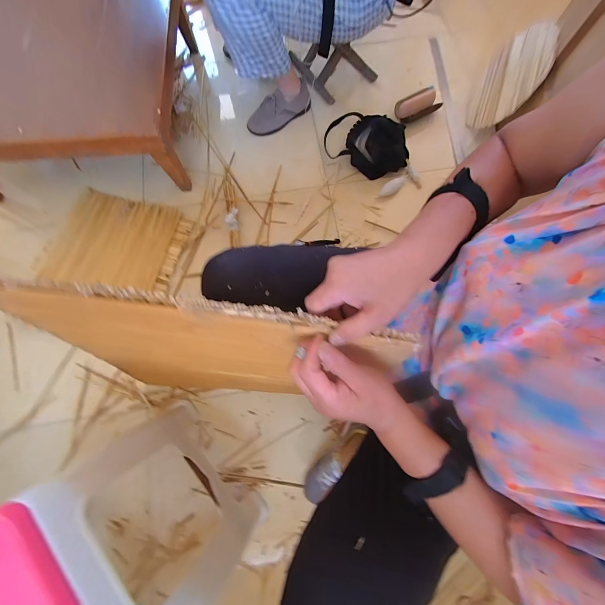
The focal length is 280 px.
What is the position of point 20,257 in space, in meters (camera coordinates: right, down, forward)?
(-0.833, -0.132, 0.829)

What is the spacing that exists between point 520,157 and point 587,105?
67 mm

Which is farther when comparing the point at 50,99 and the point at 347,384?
the point at 50,99

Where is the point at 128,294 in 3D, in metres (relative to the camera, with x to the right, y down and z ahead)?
(-0.183, -0.009, 0.294)

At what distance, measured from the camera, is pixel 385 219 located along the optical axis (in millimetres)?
851

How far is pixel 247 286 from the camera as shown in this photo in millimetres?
373

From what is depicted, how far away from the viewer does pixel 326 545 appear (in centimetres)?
36.4

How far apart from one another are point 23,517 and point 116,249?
0.666 m

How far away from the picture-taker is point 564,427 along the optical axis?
0.192 m

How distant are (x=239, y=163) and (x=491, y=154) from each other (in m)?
0.765

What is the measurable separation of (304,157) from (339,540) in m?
0.947

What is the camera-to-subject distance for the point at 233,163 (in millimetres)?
899

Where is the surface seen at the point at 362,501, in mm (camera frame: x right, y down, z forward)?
(88, 293, 412)

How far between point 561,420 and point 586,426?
0.014m

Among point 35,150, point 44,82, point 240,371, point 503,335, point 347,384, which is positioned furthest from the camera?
point 44,82

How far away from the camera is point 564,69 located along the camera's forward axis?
27.63 inches

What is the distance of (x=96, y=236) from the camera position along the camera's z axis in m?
0.816

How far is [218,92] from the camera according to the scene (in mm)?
1090

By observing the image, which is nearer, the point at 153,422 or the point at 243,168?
the point at 153,422

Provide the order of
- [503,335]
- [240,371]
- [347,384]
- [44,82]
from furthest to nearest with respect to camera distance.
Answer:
[44,82] > [240,371] > [347,384] > [503,335]

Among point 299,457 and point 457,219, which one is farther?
point 299,457

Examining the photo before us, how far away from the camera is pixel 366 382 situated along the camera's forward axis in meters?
0.277

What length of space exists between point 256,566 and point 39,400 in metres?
0.669
